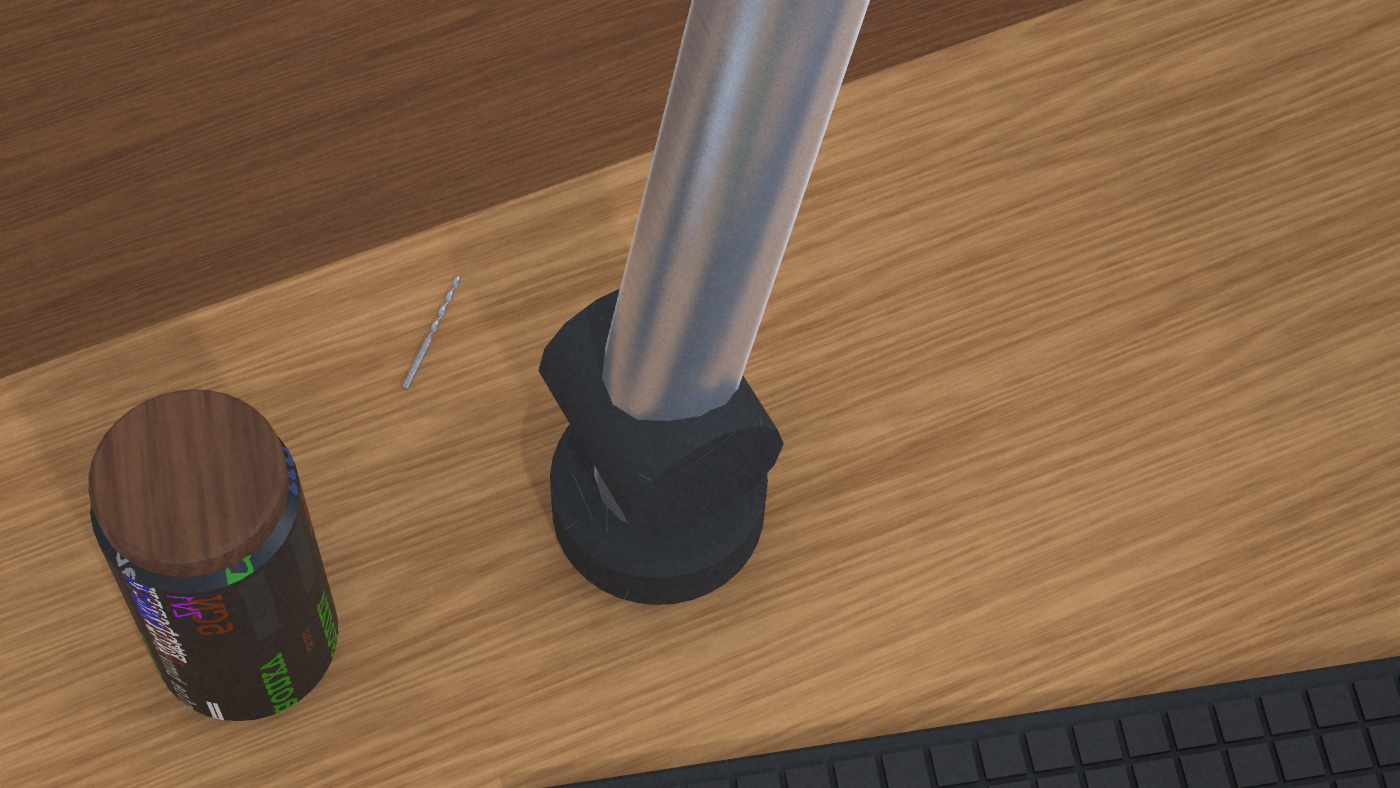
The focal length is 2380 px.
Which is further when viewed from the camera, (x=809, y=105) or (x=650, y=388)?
(x=650, y=388)

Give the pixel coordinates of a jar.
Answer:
(214,553)

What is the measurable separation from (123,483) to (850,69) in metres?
1.494

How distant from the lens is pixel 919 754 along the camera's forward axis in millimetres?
921

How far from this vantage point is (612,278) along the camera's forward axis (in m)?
1.040

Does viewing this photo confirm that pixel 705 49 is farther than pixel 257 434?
No

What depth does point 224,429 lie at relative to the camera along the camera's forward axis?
83.2 cm

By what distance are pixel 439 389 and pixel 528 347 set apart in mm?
43

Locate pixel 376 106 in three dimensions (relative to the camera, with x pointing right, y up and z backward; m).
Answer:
(-0.299, 0.266, -2.205)

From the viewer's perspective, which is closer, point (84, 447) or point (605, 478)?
point (605, 478)

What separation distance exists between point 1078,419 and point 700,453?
21.6 centimetres

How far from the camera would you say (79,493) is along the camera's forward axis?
98.5cm

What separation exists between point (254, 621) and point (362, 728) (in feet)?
0.322

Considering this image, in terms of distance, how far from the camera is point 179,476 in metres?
0.823

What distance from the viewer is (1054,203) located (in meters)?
1.064

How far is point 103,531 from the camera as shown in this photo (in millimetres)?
820

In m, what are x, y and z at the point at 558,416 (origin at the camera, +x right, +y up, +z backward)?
(-0.060, -0.009, -1.007)

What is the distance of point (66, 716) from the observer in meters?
0.938
